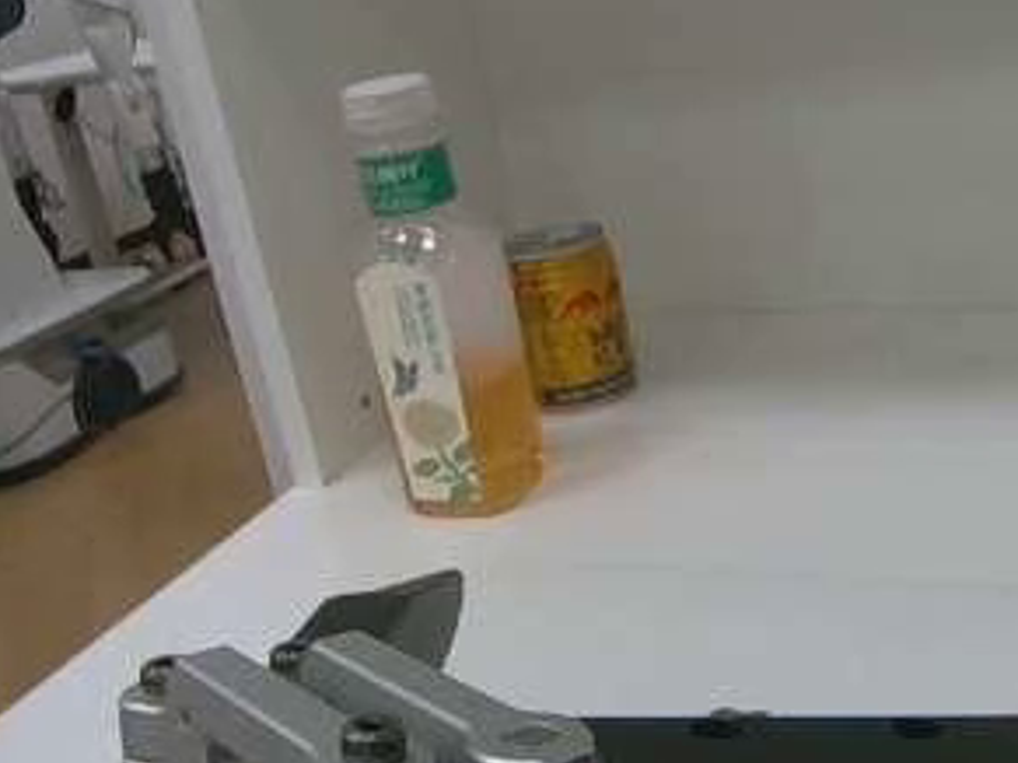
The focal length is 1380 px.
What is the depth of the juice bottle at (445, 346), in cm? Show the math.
Actual size ≈ 20.3 cm
Opposite edges: (386, 77), (483, 514)
Size in pixels = √((483 − 386)² + (514 − 77)²) = 448 px
Depth = focal length × actual size / size in pixels = 1380 × 20.3 / 448 = 62.5 cm
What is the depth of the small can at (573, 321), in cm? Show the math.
Actual size ≈ 9.4 cm
Opposite edges: (554, 229), (591, 400)
Size in pixels = √((591 − 554)² + (400 − 229)²) = 175 px
Depth = focal length × actual size / size in pixels = 1380 × 9.4 / 175 = 74.1 cm
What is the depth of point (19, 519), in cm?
260.5
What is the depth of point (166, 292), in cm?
387.3
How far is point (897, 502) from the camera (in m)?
0.59
